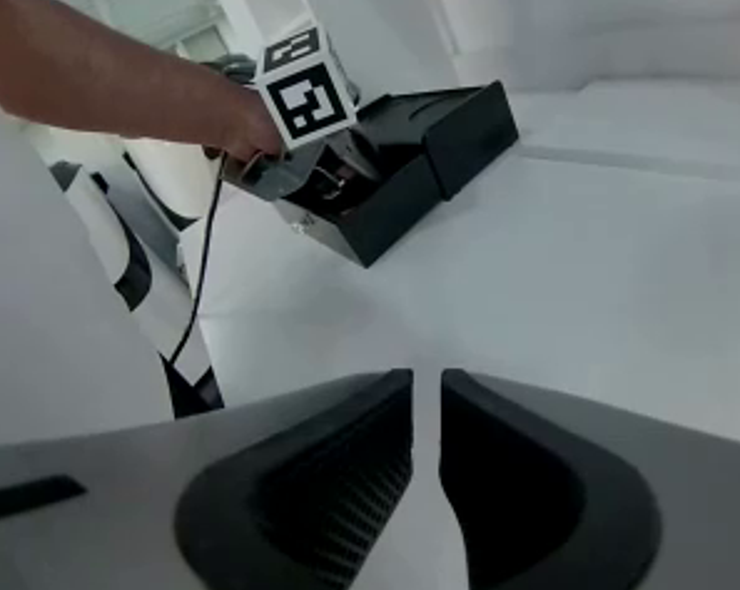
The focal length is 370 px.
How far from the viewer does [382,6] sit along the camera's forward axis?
0.498m

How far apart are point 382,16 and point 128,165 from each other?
1275 mm

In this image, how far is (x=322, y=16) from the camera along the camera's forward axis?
466 mm

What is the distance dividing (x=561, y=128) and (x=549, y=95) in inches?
6.42

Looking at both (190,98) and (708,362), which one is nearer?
(708,362)

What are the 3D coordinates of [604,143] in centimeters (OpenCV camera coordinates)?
(23.0, -14.2, 30.5)

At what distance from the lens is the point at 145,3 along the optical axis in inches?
121.42

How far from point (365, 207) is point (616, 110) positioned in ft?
1.001

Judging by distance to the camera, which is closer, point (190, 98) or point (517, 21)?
point (190, 98)

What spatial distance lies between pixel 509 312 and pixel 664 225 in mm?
133

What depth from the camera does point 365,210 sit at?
33.8cm

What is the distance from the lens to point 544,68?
471mm

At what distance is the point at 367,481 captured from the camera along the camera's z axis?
0.097 metres

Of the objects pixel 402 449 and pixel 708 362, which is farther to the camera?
pixel 708 362

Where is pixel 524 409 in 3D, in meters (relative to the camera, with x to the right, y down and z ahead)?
(0.035, 0.028, 0.087)

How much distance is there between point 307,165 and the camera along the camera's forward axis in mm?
321

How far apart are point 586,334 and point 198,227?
737 millimetres

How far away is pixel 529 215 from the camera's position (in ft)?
0.997

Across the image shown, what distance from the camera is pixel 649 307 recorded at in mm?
193

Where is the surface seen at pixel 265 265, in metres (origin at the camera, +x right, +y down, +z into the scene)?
(-0.130, -0.034, 0.472)

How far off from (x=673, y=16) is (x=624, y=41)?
7.7 cm

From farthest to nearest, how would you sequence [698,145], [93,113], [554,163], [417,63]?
[417,63] > [554,163] > [93,113] > [698,145]

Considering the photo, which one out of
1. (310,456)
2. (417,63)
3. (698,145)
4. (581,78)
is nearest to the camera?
(310,456)
